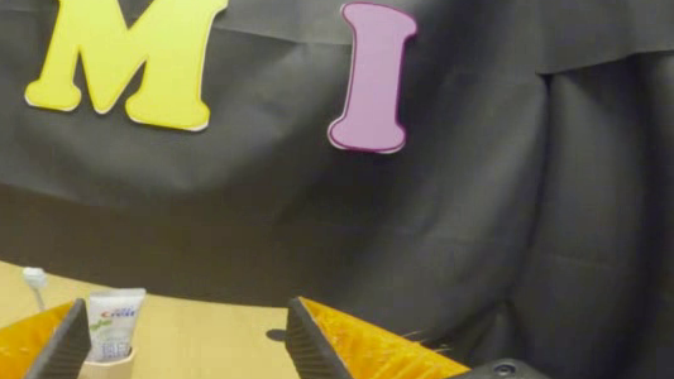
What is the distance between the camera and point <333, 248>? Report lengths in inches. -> 30.5 inches.
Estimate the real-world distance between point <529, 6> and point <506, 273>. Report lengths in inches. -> 26.5 inches.
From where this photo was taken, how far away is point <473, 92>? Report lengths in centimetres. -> 79.4 centimetres.
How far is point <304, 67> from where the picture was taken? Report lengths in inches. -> 27.5 inches.
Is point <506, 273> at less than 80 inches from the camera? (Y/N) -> Y.
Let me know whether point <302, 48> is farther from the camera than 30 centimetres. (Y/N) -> Y.
